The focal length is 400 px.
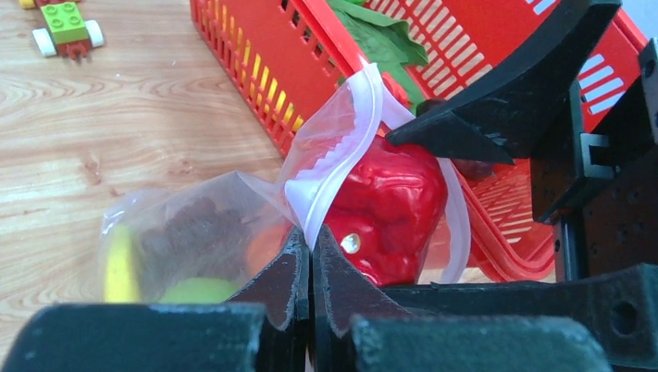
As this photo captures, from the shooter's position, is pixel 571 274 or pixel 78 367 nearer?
pixel 78 367

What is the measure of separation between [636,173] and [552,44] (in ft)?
0.190

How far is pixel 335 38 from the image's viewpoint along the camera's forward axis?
0.258 m

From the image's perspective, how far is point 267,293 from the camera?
0.083 m

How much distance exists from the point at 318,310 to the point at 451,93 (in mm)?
537

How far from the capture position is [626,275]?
9.7 centimetres

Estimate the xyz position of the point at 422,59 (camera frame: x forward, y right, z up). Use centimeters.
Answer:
(56.0, 13.0, 17.6)

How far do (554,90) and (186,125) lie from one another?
37.8cm

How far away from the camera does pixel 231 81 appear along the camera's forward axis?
1.584ft

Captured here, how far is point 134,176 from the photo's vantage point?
40.7cm

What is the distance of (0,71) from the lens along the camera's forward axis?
39.1 centimetres

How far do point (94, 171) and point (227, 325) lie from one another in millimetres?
428

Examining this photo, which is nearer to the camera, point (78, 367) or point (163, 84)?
point (78, 367)

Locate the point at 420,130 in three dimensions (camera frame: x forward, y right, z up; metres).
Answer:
(0.199, 0.045, 0.027)

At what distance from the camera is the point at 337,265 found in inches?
4.02

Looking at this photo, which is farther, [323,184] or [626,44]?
[626,44]

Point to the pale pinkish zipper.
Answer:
[334,174]

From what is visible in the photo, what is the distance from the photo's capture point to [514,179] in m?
0.457
